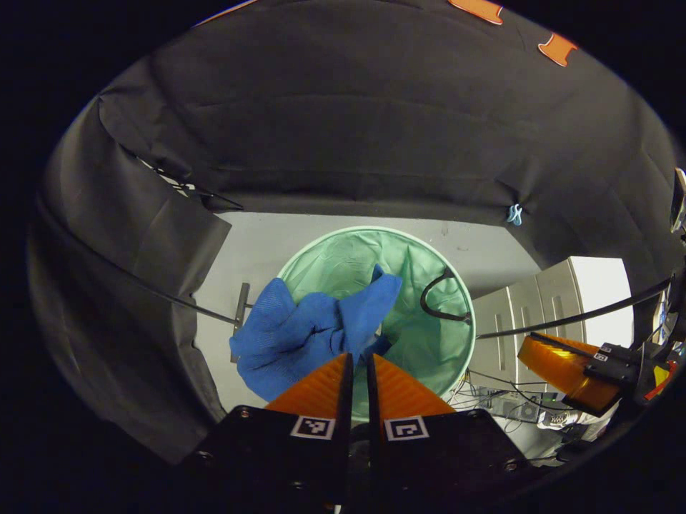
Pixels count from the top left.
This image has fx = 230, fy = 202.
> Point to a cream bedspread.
There isn't a cream bedspread in this view.
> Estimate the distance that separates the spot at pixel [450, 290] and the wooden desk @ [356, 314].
The camera can't see the wooden desk from here.
